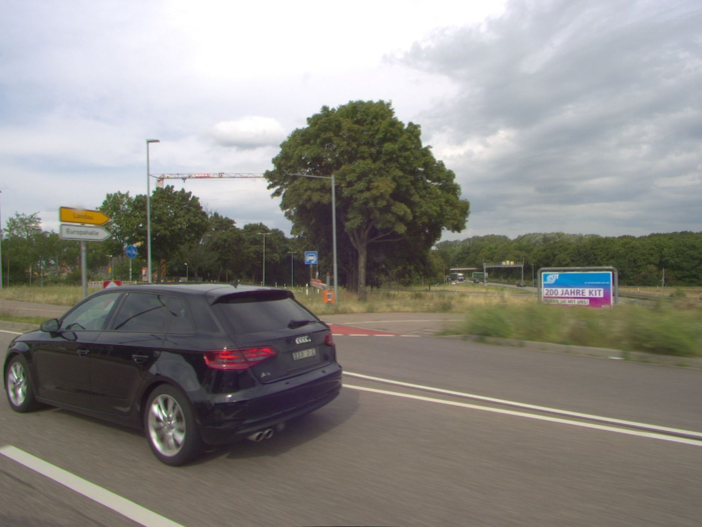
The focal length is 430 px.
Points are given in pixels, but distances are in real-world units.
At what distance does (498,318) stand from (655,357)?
328 centimetres

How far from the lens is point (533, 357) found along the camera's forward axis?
8401 mm

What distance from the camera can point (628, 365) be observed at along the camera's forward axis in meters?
7.69

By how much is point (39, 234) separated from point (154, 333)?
62.7m

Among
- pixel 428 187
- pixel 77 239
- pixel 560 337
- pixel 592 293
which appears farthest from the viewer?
pixel 592 293

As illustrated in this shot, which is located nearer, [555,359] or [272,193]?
[555,359]

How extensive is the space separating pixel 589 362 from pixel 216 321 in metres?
6.94

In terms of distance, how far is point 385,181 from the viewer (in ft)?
75.0

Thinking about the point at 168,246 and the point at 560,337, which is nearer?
the point at 560,337

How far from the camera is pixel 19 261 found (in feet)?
168

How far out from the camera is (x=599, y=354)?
8.50m

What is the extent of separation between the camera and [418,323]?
14.4 meters

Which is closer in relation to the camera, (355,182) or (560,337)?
(560,337)

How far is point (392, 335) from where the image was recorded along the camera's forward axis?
11.9 m

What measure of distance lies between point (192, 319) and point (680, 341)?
811 cm

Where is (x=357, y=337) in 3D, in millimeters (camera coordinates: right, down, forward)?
(163, 1866, 11312)

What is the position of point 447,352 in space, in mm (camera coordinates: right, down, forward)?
(1976, 1747, 8803)

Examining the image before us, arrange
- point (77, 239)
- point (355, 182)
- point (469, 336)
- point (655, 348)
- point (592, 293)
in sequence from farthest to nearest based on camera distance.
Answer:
point (592, 293) > point (355, 182) > point (77, 239) > point (469, 336) > point (655, 348)

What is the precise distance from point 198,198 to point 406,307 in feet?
170

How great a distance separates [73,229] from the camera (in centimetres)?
1173

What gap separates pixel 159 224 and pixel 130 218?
370cm

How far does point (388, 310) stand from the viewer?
1892cm

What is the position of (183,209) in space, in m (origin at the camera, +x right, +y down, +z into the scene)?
(-23.60, -7.28, 60.60)
